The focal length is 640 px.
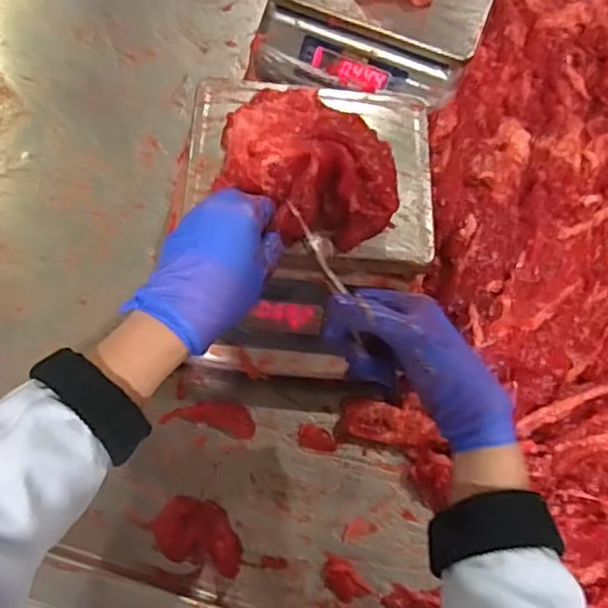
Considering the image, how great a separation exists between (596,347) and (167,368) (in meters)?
0.437

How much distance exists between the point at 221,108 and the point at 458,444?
0.341 meters

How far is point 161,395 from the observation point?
1.951 ft

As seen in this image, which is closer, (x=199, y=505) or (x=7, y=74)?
(x=199, y=505)

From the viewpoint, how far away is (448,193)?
2.162 feet

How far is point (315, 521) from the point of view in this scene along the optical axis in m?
0.580

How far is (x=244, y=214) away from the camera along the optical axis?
0.433 m

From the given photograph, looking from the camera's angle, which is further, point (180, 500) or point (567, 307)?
point (567, 307)

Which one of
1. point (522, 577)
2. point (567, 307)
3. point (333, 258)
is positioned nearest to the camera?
point (522, 577)

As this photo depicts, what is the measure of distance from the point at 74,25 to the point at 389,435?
606 mm

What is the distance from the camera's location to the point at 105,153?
705 mm

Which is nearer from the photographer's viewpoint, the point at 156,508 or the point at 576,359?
the point at 156,508

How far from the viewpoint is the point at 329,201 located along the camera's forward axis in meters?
0.526

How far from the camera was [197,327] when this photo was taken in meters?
0.397

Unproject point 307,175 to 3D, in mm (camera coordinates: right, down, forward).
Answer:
(1, -98, 497)

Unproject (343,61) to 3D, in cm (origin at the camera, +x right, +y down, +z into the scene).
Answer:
(3.9, -26.1, 71.1)

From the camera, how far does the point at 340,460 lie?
604mm

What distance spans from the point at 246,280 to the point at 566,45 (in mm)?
572

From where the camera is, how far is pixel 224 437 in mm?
594

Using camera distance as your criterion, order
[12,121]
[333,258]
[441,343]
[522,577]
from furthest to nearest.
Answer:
1. [12,121]
2. [333,258]
3. [441,343]
4. [522,577]

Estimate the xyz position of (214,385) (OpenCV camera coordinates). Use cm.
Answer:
(-8.9, 8.0, 61.6)

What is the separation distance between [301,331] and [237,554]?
20.3cm

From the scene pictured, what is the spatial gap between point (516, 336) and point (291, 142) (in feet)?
0.926
